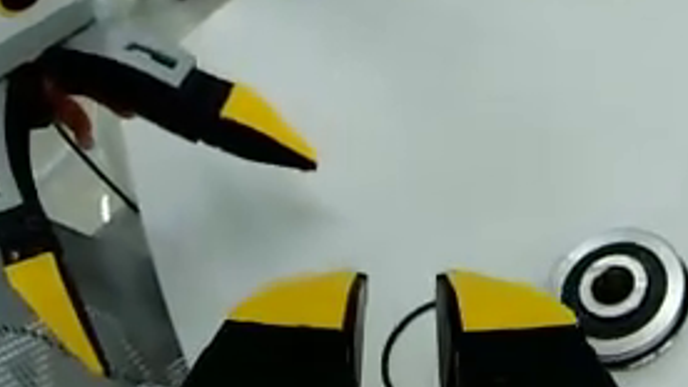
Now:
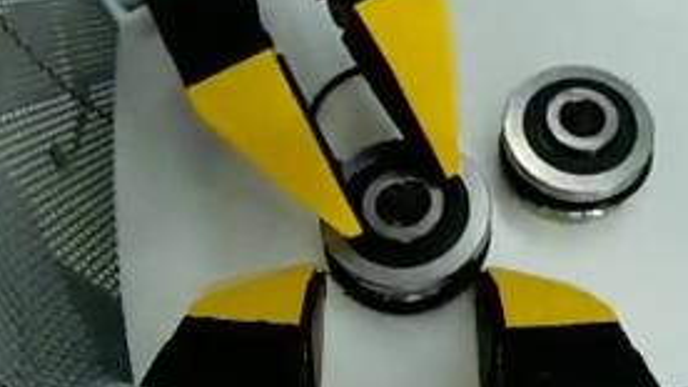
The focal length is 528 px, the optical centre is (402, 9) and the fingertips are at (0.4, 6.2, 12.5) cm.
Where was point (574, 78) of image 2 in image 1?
[590, 251]
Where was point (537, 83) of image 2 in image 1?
[560, 271]
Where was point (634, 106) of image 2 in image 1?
[651, 246]
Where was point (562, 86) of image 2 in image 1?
[582, 266]
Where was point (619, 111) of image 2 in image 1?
[641, 260]
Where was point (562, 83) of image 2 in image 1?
[581, 264]
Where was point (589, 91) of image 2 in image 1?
[608, 258]
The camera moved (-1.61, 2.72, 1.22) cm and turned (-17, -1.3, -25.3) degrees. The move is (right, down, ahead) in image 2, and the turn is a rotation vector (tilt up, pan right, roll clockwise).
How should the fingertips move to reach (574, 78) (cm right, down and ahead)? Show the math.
Same point in image 1: (590, 251)
Lens distortion: significant, but it mostly cancels in the depth
Corrected for the turn = (590, 251) rotated by (17, 1.3, 25.3) degrees = (505, 137)
Parallax in x = 505 - 574 = -69 px
Pixels from centre = 505 - 402 = 103 px
Depth = (focal length * move right - pixels from centre * move ahead) / parallax = (528 * (-1.61) - 103 * 1.22) / (-69) = (-850.08 - 125.66) / (-69) = -975.74 / (-69) = 14.1 cm
Right of the camera ~ 4.8 cm
Down from the camera ~ 1.9 cm
Offset = (right, down, depth) - fingertips = (4.8, 1.9, 14.1) - (0.4, 6.2, 12.5) = (4.4, -4.3, 1.6) cm
Between the fingers? no
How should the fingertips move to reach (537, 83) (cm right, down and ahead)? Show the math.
Same point in image 1: (560, 271)
Lens distortion: significant, but it mostly cancels in the depth
Corrected for the turn = (560, 271) rotated by (17, 1.3, 25.3) degrees = (473, 140)
Parallax in x = 473 - 537 = -64 px
Pixels from centre = 473 - 402 = 71 px
Depth = (focal length * move right - pixels from centre * move ahead) / parallax = (528 * (-1.61) - 71 * 1.22) / (-64) = (-850.08 - 86.62) / (-64) = -936.7 / (-64) = 14.6 cm
Right of the camera = (x - centre x) * depth / focal length = (537 - 402) * 14.6 / 528 = 3.7 cm
Down from the camera = (y - centre y) * depth / focal length = (83 - 9) * 14.6 / 528 = 2.0 cm
Offset = (right, down, depth) - fingertips = (3.7, 2.0, 14.6) - (0.4, 6.2, 12.5) = (3.3, -4.2, 2.1) cm
Between the fingers? no
